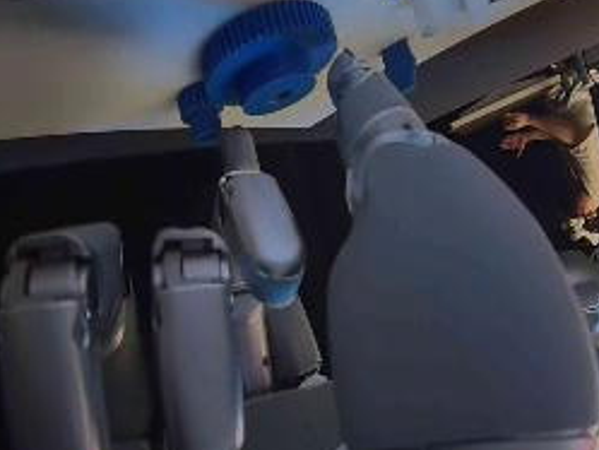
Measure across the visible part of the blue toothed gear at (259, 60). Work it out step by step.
Actual span ≈ 5.5 cm
Edges: (206, 79), (336, 35)
Span in the image = √((336 − 206)² + (79 − 35)²) = 137 px
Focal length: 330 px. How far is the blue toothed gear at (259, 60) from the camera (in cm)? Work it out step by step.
Distance = focal length × actual span / span in the image = 330 × 5.5 / 137 = 13.2 cm
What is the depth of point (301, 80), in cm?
13.3
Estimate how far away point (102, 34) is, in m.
0.084
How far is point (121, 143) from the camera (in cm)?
17.9
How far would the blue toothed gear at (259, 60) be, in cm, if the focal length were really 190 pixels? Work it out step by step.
Distance = focal length × actual span / span in the image = 190 × 5.5 / 137 = 7.6 cm
